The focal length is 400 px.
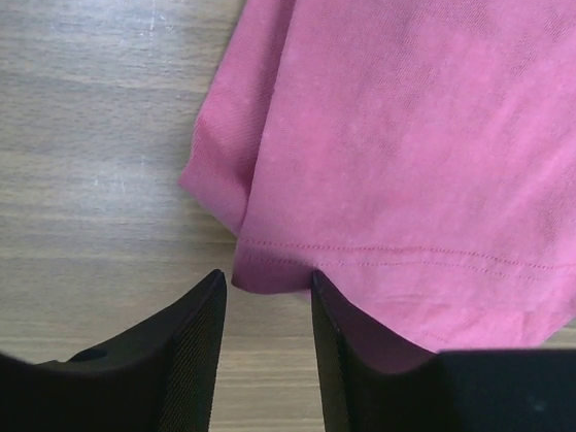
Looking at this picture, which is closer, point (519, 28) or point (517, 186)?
point (519, 28)

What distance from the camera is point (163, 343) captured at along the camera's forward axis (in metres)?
0.081

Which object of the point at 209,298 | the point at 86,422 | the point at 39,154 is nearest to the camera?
the point at 86,422

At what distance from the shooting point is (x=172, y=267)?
164 millimetres

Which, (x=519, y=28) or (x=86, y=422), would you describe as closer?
(x=86, y=422)

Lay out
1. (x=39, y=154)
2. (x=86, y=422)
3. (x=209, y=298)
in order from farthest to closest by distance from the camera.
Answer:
(x=39, y=154)
(x=209, y=298)
(x=86, y=422)

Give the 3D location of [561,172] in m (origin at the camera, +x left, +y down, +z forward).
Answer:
(-0.106, -0.017, 0.158)

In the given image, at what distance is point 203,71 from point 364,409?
11.9cm

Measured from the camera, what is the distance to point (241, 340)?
0.183 metres

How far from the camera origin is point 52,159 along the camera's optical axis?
14.2cm

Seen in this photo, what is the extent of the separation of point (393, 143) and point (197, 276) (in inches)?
3.68

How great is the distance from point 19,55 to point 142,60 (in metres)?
0.038

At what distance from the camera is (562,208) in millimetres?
163

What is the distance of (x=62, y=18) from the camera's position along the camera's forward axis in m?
0.126

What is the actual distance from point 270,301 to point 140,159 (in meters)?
0.080

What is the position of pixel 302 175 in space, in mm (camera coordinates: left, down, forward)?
(-5, -14, 144)

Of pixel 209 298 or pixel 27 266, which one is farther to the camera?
pixel 27 266

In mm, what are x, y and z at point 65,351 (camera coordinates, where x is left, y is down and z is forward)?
(98, 60, 173)

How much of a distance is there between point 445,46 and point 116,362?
0.431ft

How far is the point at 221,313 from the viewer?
13.5 centimetres

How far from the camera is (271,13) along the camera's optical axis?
0.130 metres

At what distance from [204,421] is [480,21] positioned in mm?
148

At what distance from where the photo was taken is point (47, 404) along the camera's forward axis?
0.142 ft
